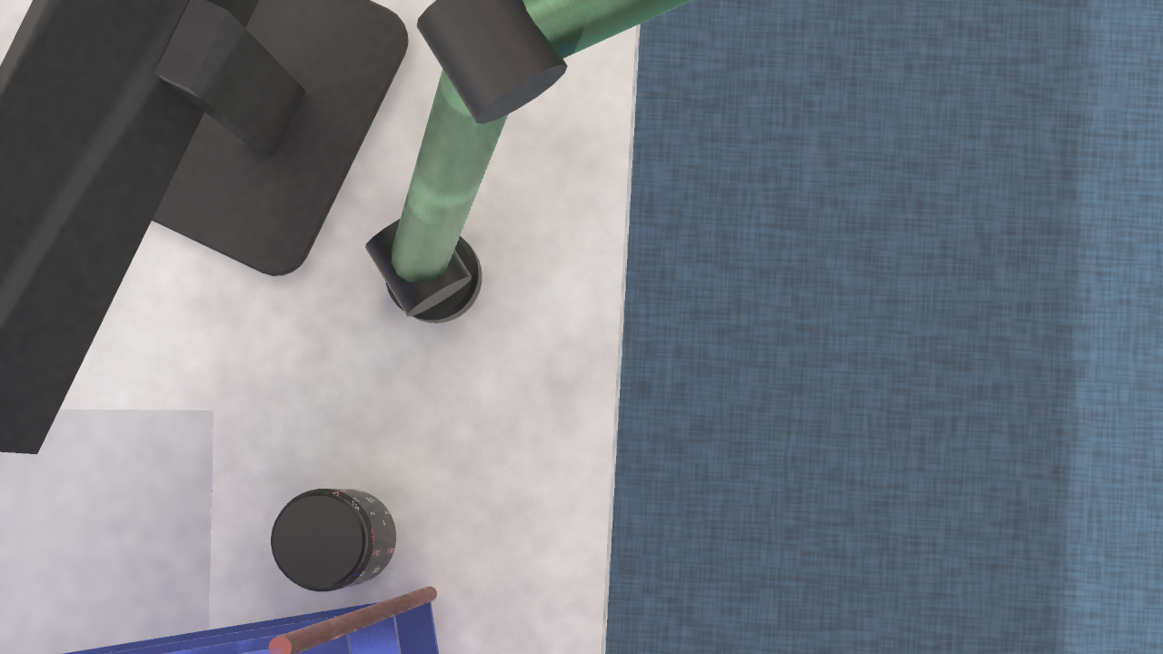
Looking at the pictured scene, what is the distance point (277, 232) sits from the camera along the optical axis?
1.63m

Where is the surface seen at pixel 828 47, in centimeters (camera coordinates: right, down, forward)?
(26.6, -30.1, 235.3)

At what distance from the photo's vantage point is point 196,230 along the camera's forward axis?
5.354ft

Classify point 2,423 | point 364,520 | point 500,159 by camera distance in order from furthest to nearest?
point 500,159, point 364,520, point 2,423

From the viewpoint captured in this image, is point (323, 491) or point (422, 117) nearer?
point (323, 491)

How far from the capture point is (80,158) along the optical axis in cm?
131.2

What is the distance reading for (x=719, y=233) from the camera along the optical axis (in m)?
2.34

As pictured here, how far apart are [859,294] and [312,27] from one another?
874mm

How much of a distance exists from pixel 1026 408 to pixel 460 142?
4.185ft

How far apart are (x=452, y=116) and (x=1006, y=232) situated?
4.261 feet

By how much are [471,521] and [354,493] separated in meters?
0.11

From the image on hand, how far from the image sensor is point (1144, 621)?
2288 mm

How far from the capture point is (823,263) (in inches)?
91.94

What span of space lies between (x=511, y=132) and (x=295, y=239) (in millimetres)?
180

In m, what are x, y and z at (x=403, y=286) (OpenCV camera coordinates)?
(-0.122, -0.028, 1.501)

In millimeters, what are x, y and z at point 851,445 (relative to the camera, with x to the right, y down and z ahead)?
(287, 126, 2319)

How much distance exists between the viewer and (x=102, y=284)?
146.6 cm

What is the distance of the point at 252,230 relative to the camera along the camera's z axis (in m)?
1.63

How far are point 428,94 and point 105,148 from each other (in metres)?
0.35

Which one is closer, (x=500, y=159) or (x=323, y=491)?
(x=323, y=491)

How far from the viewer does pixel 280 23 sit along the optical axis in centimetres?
164.1

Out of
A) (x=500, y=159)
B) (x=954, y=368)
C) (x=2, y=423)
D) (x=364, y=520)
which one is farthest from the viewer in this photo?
(x=954, y=368)

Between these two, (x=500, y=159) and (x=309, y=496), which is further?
(x=500, y=159)
